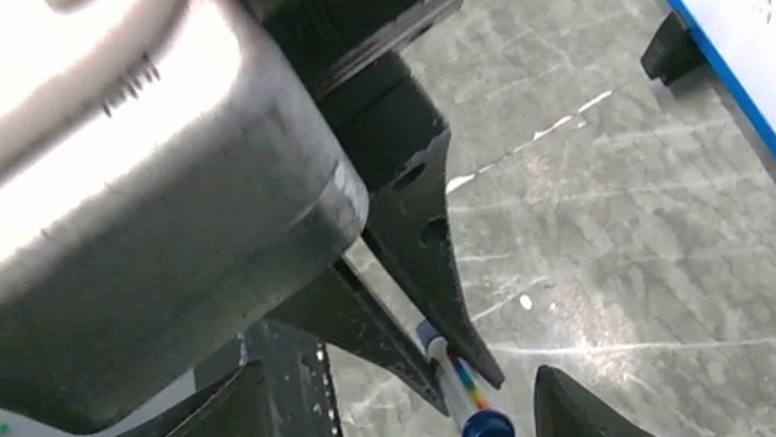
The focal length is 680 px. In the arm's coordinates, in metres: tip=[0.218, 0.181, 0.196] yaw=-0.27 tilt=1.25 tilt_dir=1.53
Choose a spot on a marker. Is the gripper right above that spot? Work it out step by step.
Marker: at (486, 432)
Where the gripper would land: (442, 396)
Gap right in the image: about 0.025 m
Gap up in the image: about -0.013 m
Image right, in the arm's axes = (cos(yaw), sin(yaw)) = (cos(-0.27), sin(-0.27)) = (0.964, -0.267)
Image up, in the arm's axes = (-sin(yaw), cos(yaw)) = (0.267, 0.964)
Move = gap right * image right + gap up * image up = 0.025 * (0.964, -0.267) + (-0.013) * (0.267, 0.964) = (0.021, -0.019) m
Target = tip + move = (0.218, 0.181) + (0.021, -0.019) = (0.239, 0.162) m
Distance to move = sqrt(0.021^2 + (-0.019)^2) = 0.028 m
Lined up (within 0.02 m)? 0.028 >= 0.02, so no
